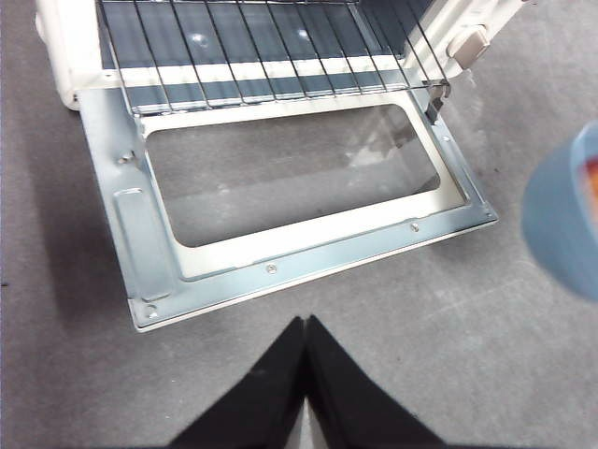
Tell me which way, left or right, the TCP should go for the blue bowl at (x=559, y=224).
Right for the blue bowl at (x=559, y=224).

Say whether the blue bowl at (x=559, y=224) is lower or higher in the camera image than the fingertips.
In the camera image, the blue bowl at (x=559, y=224) appears higher than the fingertips.

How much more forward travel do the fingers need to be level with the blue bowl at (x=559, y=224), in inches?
6.1 inches or so.

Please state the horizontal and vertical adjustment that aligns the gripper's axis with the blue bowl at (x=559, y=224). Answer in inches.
You'd move 6.5 inches to the right and 1.1 inches down.

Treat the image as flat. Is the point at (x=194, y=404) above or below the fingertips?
In the image, the point at (x=194, y=404) is below the fingertips.

